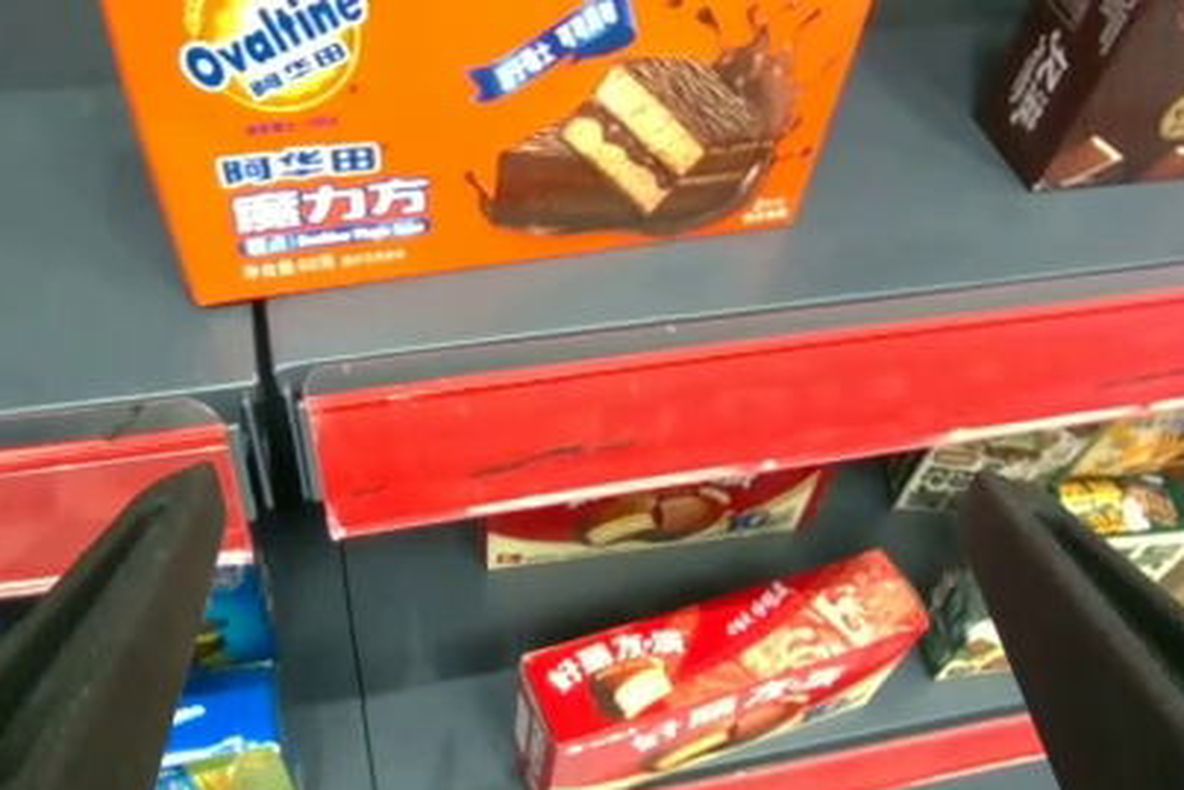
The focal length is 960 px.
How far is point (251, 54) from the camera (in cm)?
20.4
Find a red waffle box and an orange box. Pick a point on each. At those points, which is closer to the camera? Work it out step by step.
Red waffle box: pixel (700, 679), depth ≈ 53.8 cm
Orange box: pixel (395, 136), depth ≈ 22.9 cm
Comparison: 22.9 < 53.8
Answer: orange box
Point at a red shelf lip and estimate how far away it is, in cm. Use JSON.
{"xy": [448, 450], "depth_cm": 25.9}
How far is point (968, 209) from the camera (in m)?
0.295
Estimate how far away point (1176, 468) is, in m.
0.722
